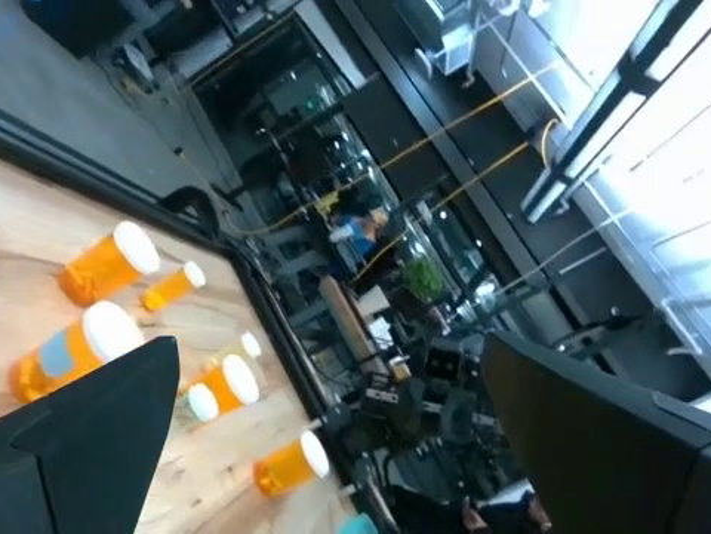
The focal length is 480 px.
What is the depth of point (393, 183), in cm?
408.1
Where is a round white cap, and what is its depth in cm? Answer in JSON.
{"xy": [134, 242], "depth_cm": 36.0}
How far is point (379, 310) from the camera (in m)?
2.65
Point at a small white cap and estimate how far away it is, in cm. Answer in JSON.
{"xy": [239, 376], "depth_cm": 40.4}
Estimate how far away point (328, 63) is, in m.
4.23
